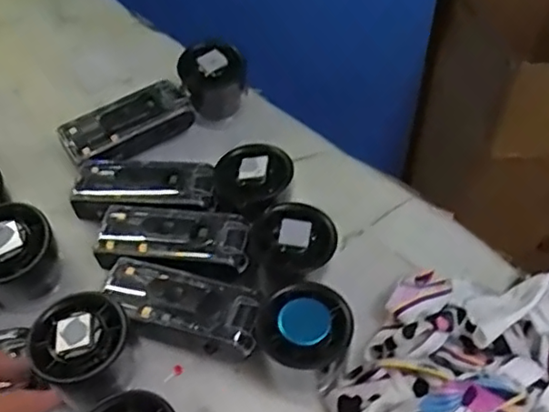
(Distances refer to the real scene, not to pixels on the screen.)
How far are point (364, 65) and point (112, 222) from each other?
1.031 meters

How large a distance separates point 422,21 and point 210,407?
3.905ft

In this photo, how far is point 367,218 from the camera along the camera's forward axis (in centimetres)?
50.9

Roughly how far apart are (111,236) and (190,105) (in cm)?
14.6

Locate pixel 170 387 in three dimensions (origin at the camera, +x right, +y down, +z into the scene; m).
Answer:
(-0.067, 0.118, 0.401)

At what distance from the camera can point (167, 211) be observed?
45.7cm

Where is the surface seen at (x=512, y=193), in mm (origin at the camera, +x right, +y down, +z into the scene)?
(400, -21, 1032)

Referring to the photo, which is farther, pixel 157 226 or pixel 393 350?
pixel 157 226

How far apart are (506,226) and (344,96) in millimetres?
512

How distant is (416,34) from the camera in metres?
1.407

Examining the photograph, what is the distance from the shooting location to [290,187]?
0.456 meters

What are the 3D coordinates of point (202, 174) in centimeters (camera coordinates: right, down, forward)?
(-5.7, -2.5, 48.7)

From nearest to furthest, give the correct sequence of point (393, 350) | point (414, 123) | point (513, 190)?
1. point (393, 350)
2. point (513, 190)
3. point (414, 123)

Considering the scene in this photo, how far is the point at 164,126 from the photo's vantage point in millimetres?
534

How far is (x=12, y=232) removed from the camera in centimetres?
40.3

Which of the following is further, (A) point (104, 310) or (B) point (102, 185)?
(B) point (102, 185)

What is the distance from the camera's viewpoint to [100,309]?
37.9 centimetres

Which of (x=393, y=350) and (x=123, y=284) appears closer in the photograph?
(x=393, y=350)

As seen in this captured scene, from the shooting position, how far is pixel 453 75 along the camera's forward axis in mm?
1230

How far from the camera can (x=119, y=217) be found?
0.464 metres

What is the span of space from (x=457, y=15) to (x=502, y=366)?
0.896 meters

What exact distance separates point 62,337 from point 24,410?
7.6 centimetres

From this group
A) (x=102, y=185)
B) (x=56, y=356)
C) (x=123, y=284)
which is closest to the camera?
(x=56, y=356)
